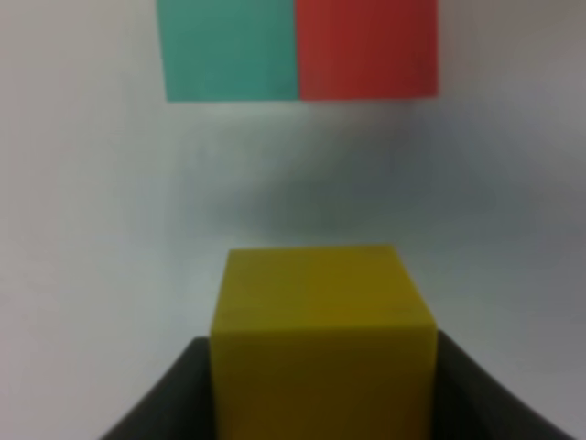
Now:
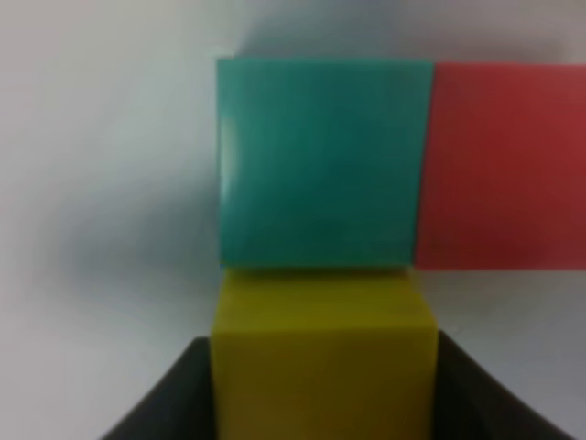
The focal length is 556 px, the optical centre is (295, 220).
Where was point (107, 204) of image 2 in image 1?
[106, 101]
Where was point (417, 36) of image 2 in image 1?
out of view
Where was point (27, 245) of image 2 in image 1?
[52, 132]
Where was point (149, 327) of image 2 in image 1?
[138, 195]
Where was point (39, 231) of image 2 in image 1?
[60, 122]
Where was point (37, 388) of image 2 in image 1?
[59, 242]
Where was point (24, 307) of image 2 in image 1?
[49, 179]
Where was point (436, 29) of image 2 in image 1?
out of view
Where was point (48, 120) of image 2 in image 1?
[65, 40]
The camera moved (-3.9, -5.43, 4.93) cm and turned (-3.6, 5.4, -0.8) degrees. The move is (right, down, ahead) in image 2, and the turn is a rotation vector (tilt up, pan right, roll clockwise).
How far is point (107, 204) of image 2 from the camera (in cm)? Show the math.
Match in image 1: (106, 101)
Lens distortion: small
Without the rotation = (106, 101) rotated by (3.6, -5.4, 0.8) degrees = (44, 55)
Disparity in y = 55 - 204 = -149 px
Pixels from centre = 55 - 220 = -165 px
Depth = (focal length · move down - pixels from centre · move ahead) / disparity = (556 · (-5.43) - (-165) · 4.93) / (-149) = (-3019.08 - (-813.45)) / (-149) = -2205.63 / (-149) = 14.8 cm
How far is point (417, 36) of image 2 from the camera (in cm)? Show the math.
Match in image 1: out of view, so can't triangulate
Estimated depth ≈ 14.3 cm
